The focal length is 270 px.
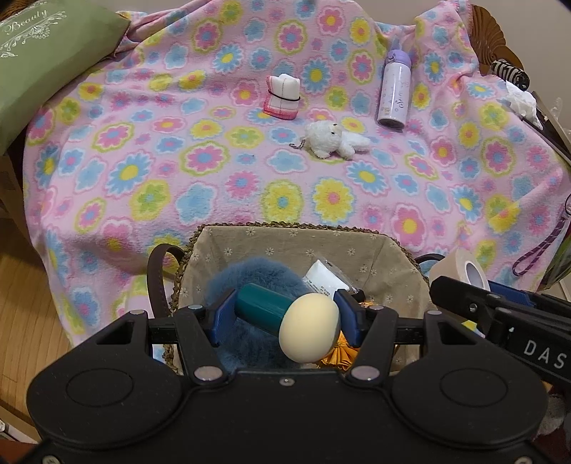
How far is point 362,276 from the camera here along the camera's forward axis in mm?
321

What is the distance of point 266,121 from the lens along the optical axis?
0.444 metres

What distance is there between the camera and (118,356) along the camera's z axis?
5.8cm

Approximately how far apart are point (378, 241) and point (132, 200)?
29.6 centimetres

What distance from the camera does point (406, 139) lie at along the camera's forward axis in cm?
48.4

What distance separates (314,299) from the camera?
0.122 m

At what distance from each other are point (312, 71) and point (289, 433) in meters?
0.577

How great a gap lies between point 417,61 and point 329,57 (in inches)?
8.21

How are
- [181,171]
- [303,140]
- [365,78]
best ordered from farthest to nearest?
[365,78]
[303,140]
[181,171]

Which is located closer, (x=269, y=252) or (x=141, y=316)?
(x=141, y=316)

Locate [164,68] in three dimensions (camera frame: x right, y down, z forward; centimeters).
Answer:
(-25.9, -34.6, 43.6)

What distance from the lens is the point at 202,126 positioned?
0.393 meters

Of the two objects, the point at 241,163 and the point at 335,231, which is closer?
the point at 335,231

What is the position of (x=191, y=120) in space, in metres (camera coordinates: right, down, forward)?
(-0.165, -0.192, 0.403)

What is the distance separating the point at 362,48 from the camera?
45.3cm

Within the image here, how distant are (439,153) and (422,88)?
0.166 meters

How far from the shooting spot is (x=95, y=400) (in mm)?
40

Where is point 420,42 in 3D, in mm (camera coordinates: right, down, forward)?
(295, -423, 421)

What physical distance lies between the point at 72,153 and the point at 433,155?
644 mm

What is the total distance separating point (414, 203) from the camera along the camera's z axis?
35.0 centimetres

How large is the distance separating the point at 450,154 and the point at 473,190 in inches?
3.82

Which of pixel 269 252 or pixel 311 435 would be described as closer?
pixel 311 435

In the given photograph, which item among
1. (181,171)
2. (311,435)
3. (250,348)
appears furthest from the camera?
(181,171)
